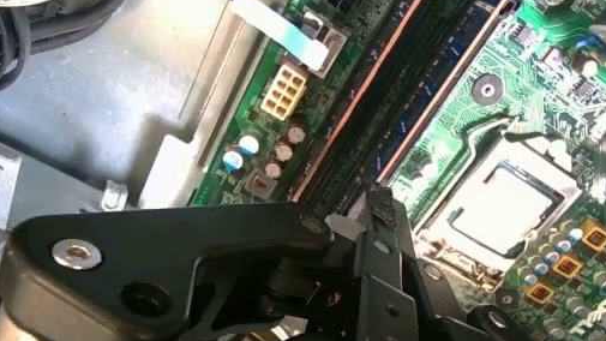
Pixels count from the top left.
Starting from the middle of the photo, should the arm slide left or right to avoid the square silver processor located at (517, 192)?
1) right
2) left
Answer: 2)
In a selfie-style mirrored version of this photo, is the square silver processor on the right side?
1) yes
2) no
Answer: 2)
